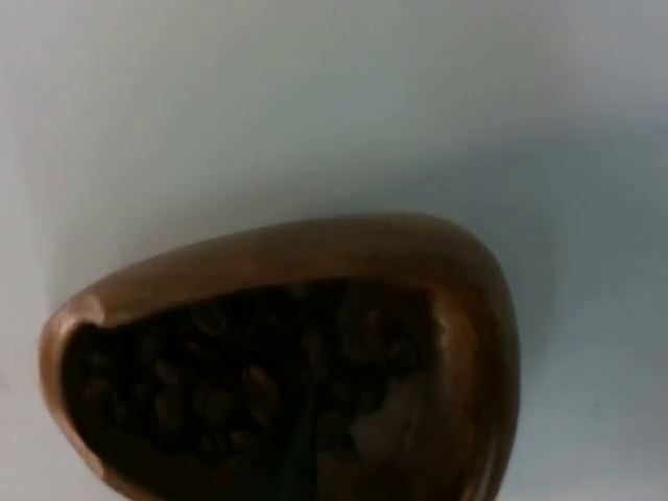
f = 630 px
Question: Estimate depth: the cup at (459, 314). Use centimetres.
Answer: 11.9

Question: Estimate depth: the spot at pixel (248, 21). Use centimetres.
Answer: 13.1

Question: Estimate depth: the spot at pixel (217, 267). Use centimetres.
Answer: 11.9

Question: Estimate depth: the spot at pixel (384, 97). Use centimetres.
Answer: 13.2

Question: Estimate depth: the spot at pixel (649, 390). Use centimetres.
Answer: 14.0

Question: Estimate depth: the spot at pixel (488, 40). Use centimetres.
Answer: 12.7

